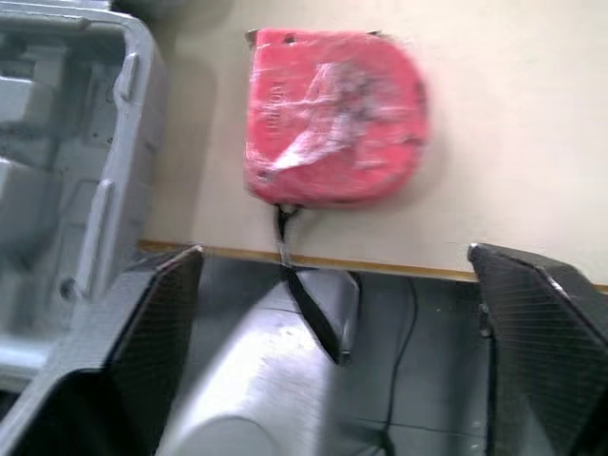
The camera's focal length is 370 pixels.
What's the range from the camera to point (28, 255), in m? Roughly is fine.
0.12m.
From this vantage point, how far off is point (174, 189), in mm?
131mm.
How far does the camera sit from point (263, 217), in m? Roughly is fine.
0.13m.
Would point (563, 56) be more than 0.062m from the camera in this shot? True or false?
True.
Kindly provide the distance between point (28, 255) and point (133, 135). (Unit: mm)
55mm.
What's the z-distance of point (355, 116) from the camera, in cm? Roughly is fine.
12cm.
